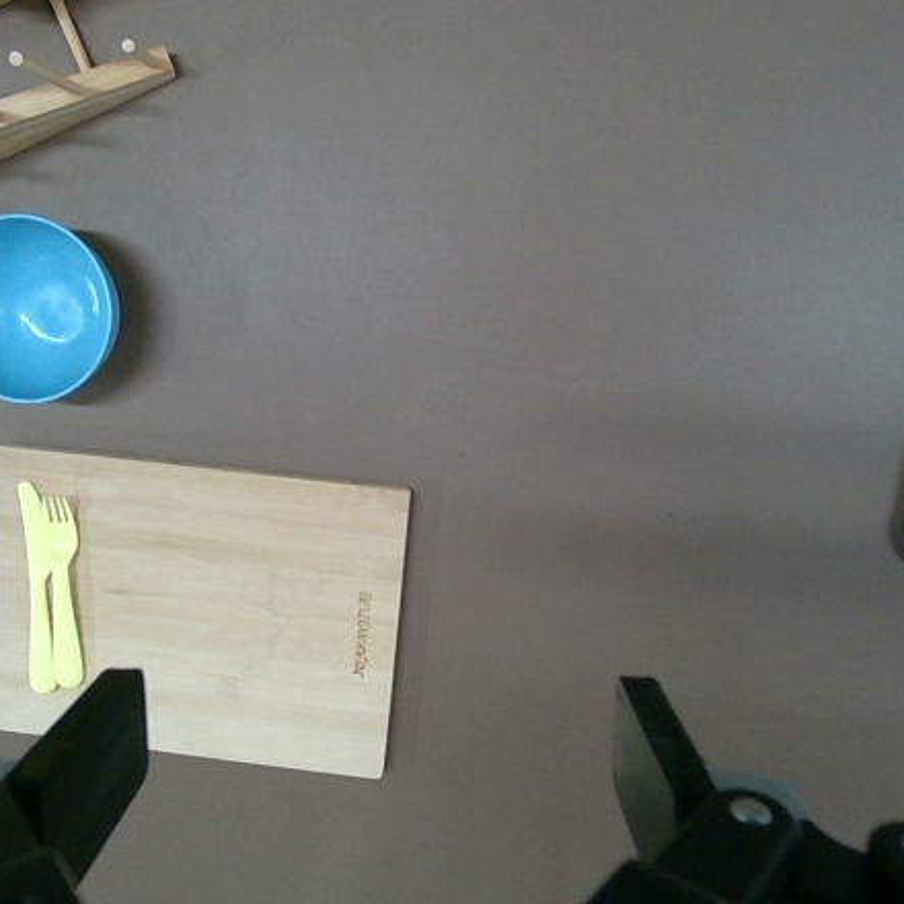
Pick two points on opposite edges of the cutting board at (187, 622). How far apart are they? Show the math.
Physical size ≈ 23.8 cm
Edges: (174, 750), (204, 466)
Size in pixels = √((204 - 174)² + (750 - 466)²) = 286 px
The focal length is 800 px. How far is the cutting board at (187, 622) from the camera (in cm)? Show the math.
Depth = focal length · physical size / size in pixels = 800 · 23.8 / 286 = 66.6 cm
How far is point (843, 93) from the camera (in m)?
0.576
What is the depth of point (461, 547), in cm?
62.8
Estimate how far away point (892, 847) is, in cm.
9.7
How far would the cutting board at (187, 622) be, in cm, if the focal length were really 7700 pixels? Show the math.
Depth = focal length · physical size / size in pixels = 7700 · 23.8 / 286 = 640.8 cm
